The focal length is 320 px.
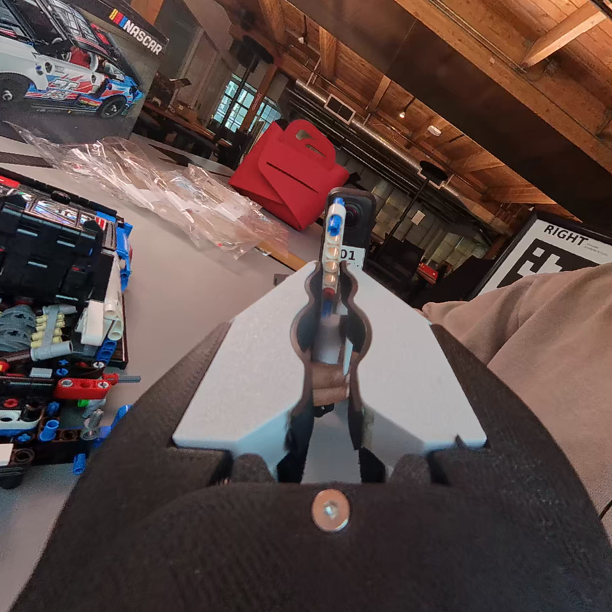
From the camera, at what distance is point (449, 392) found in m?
0.073

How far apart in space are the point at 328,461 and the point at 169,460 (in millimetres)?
233

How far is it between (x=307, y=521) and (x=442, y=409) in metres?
0.037

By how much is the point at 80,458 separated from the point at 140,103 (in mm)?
668

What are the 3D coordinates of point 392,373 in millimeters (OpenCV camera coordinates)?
(23, 17, 78)

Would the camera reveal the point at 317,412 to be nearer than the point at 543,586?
No

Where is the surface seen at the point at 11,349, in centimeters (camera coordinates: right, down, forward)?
(-15.0, 2.2, 18.0)

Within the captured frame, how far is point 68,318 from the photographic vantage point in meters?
0.227

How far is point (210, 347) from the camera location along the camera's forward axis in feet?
0.295

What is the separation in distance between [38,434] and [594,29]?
14.597 ft

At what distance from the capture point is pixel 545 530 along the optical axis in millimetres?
49

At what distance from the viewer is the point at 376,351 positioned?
0.279 ft

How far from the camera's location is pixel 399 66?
365.7 cm

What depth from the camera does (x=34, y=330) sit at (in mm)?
198

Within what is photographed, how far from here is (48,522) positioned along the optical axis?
0.152 meters

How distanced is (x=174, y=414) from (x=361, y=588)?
0.048m

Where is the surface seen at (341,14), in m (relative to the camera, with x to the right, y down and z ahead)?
(0.446, -3.404, 3.533)

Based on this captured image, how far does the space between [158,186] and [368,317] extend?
0.529 meters

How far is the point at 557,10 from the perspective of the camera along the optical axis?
102.85 inches

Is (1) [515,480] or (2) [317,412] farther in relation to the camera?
(2) [317,412]
